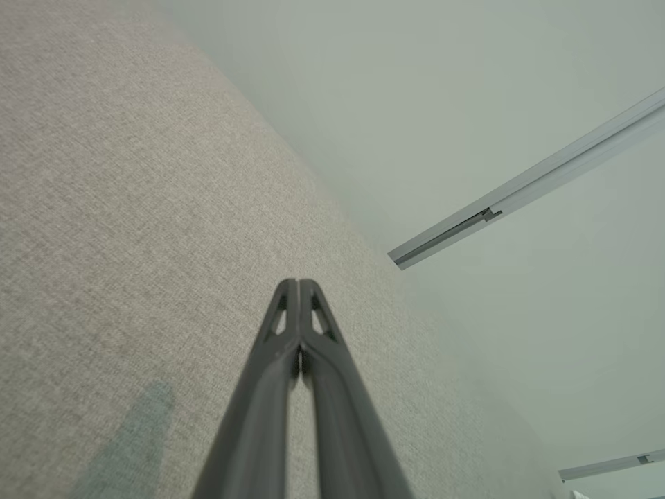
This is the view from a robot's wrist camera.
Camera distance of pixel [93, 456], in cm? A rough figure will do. ~11 cm
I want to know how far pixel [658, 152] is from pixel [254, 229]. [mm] ~737 mm
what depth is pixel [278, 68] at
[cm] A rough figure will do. ~61 cm
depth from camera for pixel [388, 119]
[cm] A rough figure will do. ~64 cm
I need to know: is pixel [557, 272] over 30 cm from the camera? Yes
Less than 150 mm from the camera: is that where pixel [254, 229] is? No
